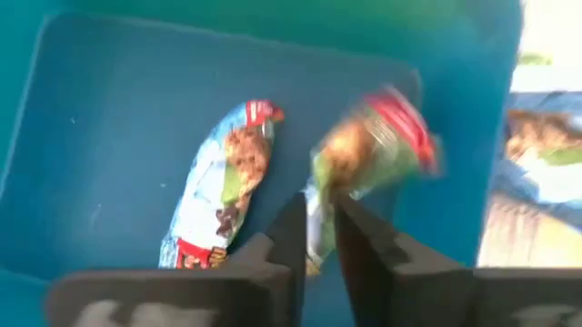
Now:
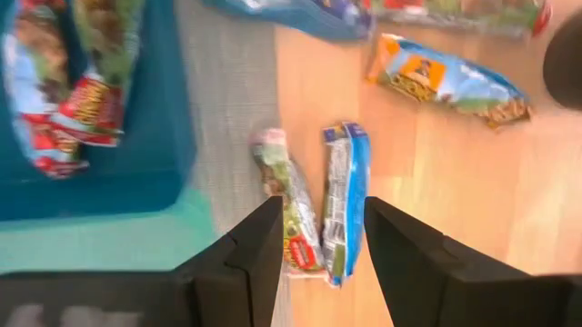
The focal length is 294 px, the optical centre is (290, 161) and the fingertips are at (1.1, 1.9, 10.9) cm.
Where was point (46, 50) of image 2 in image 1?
[246, 171]
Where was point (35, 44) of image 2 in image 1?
[238, 162]
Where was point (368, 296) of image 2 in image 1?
out of view
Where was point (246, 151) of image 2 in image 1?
out of view
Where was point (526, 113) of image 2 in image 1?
out of view
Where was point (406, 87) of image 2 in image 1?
out of view
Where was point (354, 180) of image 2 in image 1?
out of view
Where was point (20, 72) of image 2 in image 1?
[204, 190]
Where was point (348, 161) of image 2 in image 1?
out of view
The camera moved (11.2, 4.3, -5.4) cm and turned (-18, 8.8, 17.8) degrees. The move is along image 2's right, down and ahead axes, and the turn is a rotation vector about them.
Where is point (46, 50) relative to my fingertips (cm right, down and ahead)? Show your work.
Match in image 1: (246, 171)
Lens distortion: small
Without the rotation = (246, 171) rotated by (18, -8.8, -17.8) degrees = (187, 98)
Parallax in x = 187 - 46 = 141 px
Pixels from centre = 187 - 290 = -103 px
Depth = (focal length · move right - pixels from centre · move ahead) / parallax = (294 · 11.2 - (-103) · (-5.4)) / 141 = (3292.8 - 556.2) / 141 = 2736.6 / 141 = 19.4 cm
Right of the camera ≈ -16.3 cm
Down from the camera ≈ -7.5 cm
Offset = (right, down, depth) - fingertips = (-16.3, -7.5, 19.4) - (1.1, 1.9, 10.9) = (-17.4, -9.4, 8.5) cm
Between the fingers? no
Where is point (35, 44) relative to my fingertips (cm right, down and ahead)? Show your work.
Match in image 1: (238, 162)
Lens distortion: small
Without the rotation = (238, 162) rotated by (18, -8.8, -17.8) degrees = (175, 91)
Parallax in x = 175 - 35 = 140 px
Pixels from centre = 175 - 290 = -115 px
Depth = (focal length · move right - pixels from centre · move ahead) / parallax = (294 · 11.2 - (-115) · (-5.4)) / 140 = (3292.8 - 621) / 140 = 2671.8 / 140 = 19.1 cm
Right of the camera ≈ -16.8 cm
Down from the camera ≈ -7.7 cm
Offset = (right, down, depth) - fingertips = (-16.8, -7.7, 19.1) - (1.1, 1.9, 10.9) = (-17.9, -9.6, 8.2) cm
Between the fingers? no
